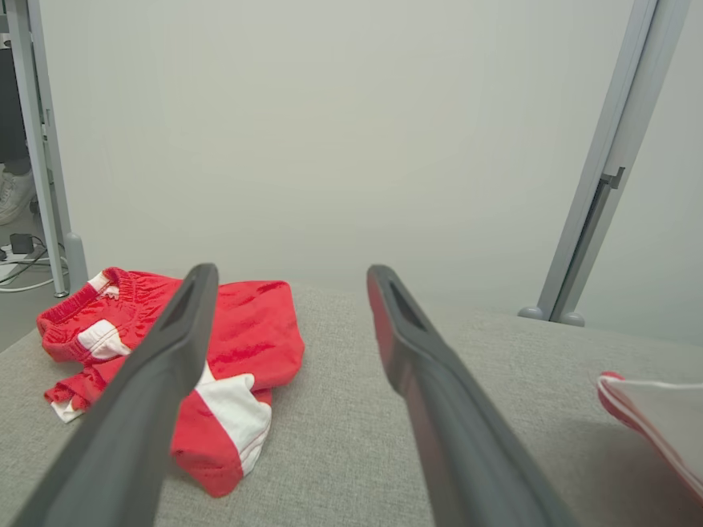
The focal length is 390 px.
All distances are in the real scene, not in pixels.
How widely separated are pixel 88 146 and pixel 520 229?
84.4 cm

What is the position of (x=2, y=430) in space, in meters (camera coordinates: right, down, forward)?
(-0.236, 0.115, 0.238)

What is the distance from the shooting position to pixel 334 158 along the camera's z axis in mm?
691

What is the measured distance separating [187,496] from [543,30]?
0.704m

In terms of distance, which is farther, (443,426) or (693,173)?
(693,173)

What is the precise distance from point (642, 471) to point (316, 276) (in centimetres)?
58.5

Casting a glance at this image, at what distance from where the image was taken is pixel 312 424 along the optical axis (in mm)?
274

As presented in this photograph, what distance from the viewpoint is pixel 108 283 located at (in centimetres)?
41.3

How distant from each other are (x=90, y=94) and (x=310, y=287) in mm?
618

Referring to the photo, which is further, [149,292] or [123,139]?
[123,139]

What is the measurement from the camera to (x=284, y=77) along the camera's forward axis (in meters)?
0.646

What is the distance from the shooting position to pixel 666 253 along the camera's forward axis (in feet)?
2.270

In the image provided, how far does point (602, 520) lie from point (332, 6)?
2.223 feet

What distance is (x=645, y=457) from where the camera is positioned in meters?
0.284

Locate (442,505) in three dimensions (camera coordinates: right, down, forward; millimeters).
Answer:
(14, 39, 65)

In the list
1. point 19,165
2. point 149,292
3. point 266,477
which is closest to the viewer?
point 266,477

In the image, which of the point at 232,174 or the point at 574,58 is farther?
the point at 232,174

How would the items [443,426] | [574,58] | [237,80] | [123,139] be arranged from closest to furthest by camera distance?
[443,426], [574,58], [237,80], [123,139]

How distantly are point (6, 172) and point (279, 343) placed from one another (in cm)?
172.5

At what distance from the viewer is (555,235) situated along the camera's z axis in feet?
2.303

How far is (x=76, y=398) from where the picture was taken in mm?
251

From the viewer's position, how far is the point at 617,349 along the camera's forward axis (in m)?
0.429

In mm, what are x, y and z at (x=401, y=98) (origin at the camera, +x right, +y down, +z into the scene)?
(80, -267, 641)
